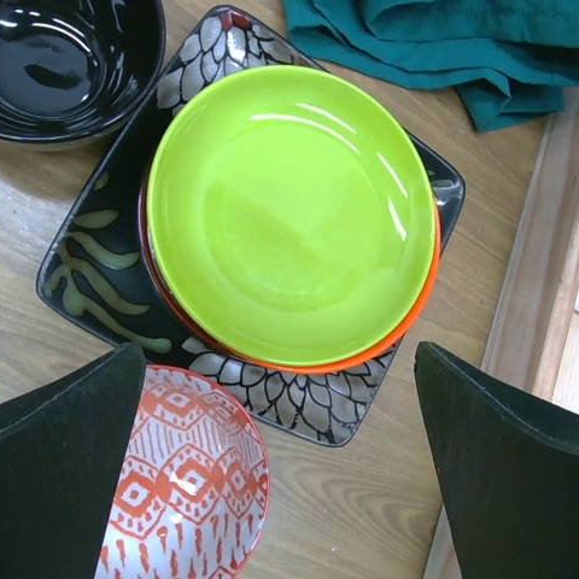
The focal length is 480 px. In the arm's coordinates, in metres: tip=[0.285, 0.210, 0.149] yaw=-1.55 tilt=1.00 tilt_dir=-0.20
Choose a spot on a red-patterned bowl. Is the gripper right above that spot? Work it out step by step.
Red-patterned bowl: pixel (187, 518)
Going straight down, the gripper lands at: (231, 349)
Gap right in the image ≈ -0.015 m
Gap up in the image ≈ -0.091 m
Image right, in the arm's axes = (cos(yaw), sin(yaw)) = (cos(-1.55), sin(-1.55)) = (0.021, -1.000)
Image up, in the arm's axes = (-sin(yaw), cos(yaw)) = (1.000, 0.021)
Move = gap right * image right + gap up * image up = -0.015 * (0.021, -1.000) + (-0.091) * (1.000, 0.021) = (-0.091, 0.013) m
New position = tip + move = (0.285, 0.210) + (-0.091, 0.013) = (0.194, 0.223) m
Length of the move = sqrt((-0.091)^2 + 0.013^2) = 0.092 m
Lined up (within 0.02 m)? 0.092 >= 0.02, so no
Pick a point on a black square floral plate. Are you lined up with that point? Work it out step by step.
Black square floral plate: pixel (93, 276)
Going straight down, the gripper lands at: (231, 349)
Gap right in the image ≈ -0.064 m
Gap up in the image ≈ 0.036 m
Image right, in the arm's axes = (cos(yaw), sin(yaw)) = (cos(-1.55), sin(-1.55)) = (0.021, -1.000)
Image up, in the arm's axes = (-sin(yaw), cos(yaw)) = (1.000, 0.021)
Move = gap right * image right + gap up * image up = -0.064 * (0.021, -1.000) + 0.036 * (1.000, 0.021) = (0.035, 0.065) m
New position = tip + move = (0.285, 0.210) + (0.035, 0.065) = (0.320, 0.275) m
Length of the move = sqrt(0.035^2 + 0.065^2) = 0.074 m
Lined up (within 0.02 m)? 0.074 >= 0.02, so no
